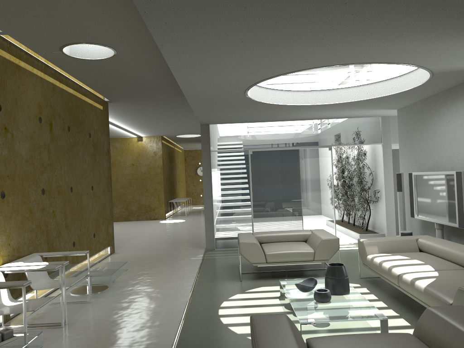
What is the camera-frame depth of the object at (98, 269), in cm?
566.9
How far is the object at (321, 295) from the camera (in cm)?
415.6
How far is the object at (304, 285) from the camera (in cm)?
454.0
